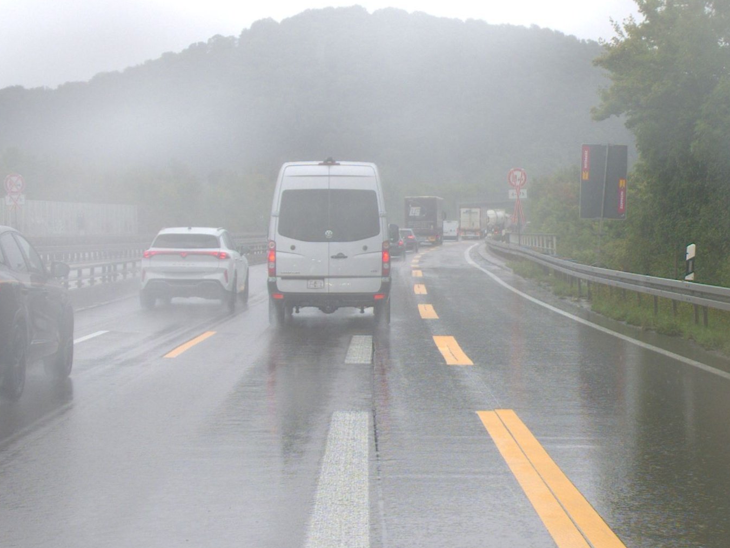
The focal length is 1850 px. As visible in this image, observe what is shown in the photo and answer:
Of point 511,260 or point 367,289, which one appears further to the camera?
point 511,260

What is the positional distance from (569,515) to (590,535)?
0.60 m

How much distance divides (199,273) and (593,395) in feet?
118

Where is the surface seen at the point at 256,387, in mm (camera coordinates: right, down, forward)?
(-1668, 1729, 28582)

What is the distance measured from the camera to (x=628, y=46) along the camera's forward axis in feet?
183

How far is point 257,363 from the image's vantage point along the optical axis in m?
28.6

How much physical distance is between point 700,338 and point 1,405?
46.8 ft

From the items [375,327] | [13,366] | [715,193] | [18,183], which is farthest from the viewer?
[18,183]

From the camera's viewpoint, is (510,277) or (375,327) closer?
(375,327)

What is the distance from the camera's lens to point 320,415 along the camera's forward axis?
28561 mm

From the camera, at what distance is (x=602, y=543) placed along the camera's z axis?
29.4ft

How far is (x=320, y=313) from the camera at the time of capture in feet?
93.9

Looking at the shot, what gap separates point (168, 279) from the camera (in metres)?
34.6

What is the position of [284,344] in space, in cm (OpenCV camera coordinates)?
(-125, 108, 2863)

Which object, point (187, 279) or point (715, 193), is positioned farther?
point (715, 193)

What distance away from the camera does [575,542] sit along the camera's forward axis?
892 centimetres

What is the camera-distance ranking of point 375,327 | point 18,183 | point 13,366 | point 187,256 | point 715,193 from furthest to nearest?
point 18,183, point 715,193, point 187,256, point 375,327, point 13,366

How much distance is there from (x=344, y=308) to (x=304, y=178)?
2086 millimetres

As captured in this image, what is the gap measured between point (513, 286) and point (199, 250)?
35324 mm

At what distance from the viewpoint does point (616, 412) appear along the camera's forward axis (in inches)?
2691

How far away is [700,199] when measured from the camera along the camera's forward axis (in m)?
53.1

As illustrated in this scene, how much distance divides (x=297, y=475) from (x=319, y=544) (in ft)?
64.8

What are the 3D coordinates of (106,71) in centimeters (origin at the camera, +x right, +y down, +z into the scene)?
(-945, -732, 6761)
